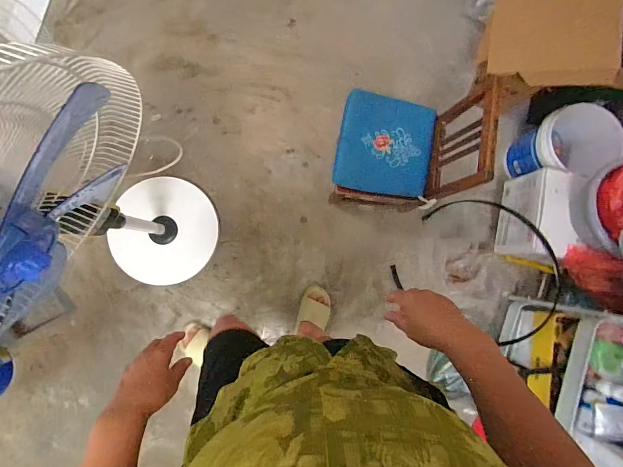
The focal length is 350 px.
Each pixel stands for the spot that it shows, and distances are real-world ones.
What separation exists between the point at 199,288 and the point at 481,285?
991mm

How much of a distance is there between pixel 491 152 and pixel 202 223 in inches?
36.06

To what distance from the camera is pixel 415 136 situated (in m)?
1.059

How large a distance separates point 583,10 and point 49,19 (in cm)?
179.2

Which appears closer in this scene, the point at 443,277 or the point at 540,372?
the point at 540,372

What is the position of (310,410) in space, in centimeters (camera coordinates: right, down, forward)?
(-0.2, 14.0, 27.8)

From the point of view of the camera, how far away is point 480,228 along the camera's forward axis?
135.9 centimetres

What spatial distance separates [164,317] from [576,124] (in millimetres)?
1587

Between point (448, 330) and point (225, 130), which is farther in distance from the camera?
point (225, 130)

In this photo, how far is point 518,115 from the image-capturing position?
133.2cm

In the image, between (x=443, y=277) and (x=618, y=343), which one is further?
(x=443, y=277)

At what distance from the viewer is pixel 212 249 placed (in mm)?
1243

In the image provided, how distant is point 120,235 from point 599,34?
163.9cm

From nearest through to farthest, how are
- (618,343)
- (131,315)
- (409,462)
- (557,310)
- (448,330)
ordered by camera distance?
(409,462) < (448,330) < (618,343) < (557,310) < (131,315)

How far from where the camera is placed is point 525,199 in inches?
45.51

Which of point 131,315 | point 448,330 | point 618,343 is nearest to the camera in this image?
point 448,330

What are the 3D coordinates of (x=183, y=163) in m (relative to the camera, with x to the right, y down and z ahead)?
(-0.478, -0.260, 1.257)

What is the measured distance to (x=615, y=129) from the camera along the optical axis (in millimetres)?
1153

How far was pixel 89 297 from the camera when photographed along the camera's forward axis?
1.183 meters

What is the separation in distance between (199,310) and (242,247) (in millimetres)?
273

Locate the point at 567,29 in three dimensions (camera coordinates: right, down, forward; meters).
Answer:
(0.807, -0.649, 1.138)

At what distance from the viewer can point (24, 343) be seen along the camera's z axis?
44.11 inches

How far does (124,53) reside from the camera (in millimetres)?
1238
